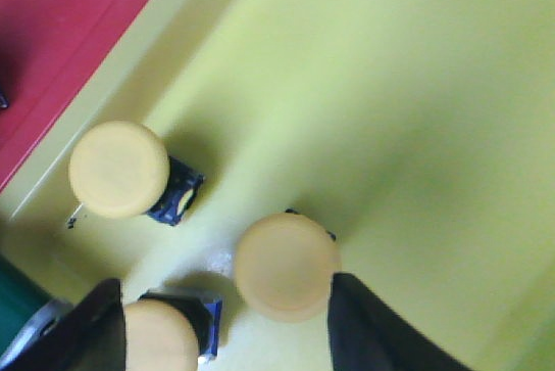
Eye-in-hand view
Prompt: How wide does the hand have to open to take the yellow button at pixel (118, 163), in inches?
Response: 1.5 inches

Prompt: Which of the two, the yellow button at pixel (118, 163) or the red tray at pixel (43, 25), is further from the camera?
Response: the red tray

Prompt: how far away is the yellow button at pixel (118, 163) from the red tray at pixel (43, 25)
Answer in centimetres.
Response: 13.9 centimetres

